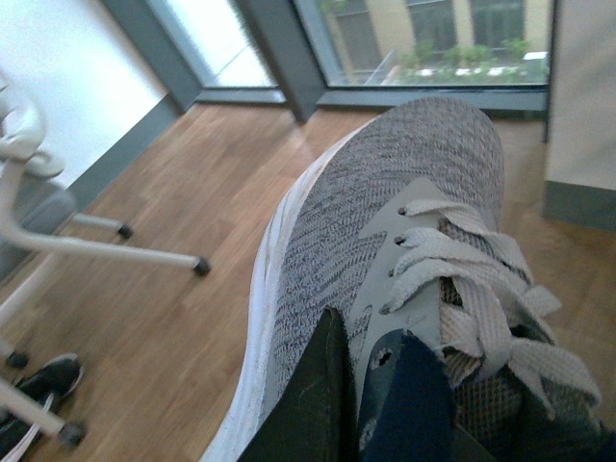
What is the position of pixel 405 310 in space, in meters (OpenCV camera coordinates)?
(0.019, 0.015, 0.076)

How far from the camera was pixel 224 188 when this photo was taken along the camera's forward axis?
1256 mm

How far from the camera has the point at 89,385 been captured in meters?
0.935

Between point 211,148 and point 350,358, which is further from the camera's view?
point 211,148

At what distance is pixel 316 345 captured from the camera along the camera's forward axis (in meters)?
0.073

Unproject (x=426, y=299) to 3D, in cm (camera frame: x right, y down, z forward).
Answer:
(2.3, 1.2, 7.5)

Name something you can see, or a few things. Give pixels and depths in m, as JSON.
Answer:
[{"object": "grey knit sneaker", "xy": [384, 202], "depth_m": 0.121}, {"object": "black shoe", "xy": [39, 379], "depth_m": 0.944}]

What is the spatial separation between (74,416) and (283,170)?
83.2 centimetres

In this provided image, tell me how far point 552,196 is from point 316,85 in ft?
2.968

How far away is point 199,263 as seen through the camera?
3.291 ft

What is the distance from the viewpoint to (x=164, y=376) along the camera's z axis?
2.828 ft

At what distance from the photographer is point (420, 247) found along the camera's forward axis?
8.6 centimetres

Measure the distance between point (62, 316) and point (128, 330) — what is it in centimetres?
33.7

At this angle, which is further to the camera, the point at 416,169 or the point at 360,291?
the point at 416,169

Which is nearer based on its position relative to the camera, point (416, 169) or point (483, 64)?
point (416, 169)

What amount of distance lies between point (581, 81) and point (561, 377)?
63.7cm

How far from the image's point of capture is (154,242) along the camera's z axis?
47.85 inches

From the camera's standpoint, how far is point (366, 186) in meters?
0.130
